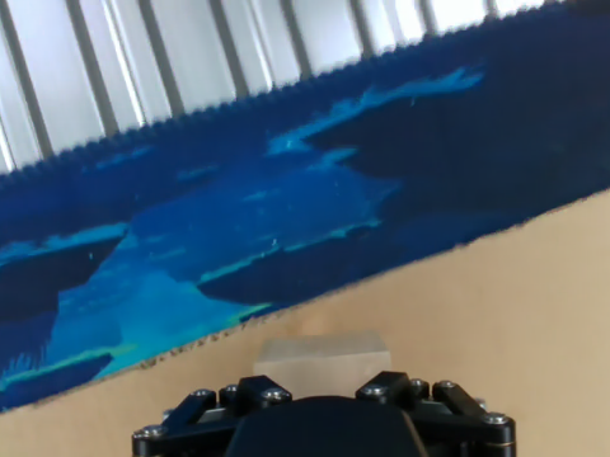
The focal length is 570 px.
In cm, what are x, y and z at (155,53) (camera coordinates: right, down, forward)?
(-8.9, -10.4, 34.9)

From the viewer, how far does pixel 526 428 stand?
13.58 inches

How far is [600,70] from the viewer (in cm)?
35.5

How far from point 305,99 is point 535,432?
0.247 metres

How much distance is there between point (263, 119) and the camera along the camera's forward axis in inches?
13.76

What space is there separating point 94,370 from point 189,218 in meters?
0.105

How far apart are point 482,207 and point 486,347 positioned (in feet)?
0.280

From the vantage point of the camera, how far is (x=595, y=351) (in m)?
0.347

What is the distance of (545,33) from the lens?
1.164ft

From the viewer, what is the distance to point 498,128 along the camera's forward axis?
13.87 inches

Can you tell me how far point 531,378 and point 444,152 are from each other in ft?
0.487

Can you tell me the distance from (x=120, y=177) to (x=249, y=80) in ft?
0.316

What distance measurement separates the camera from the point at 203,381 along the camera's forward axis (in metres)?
0.342

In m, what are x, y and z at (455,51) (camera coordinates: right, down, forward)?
(0.093, -0.109, 0.353)

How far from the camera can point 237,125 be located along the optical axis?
1.145ft

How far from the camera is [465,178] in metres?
0.351

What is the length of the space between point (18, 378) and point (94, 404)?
0.155 feet

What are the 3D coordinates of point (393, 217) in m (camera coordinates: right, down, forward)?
(0.054, -0.007, 0.349)
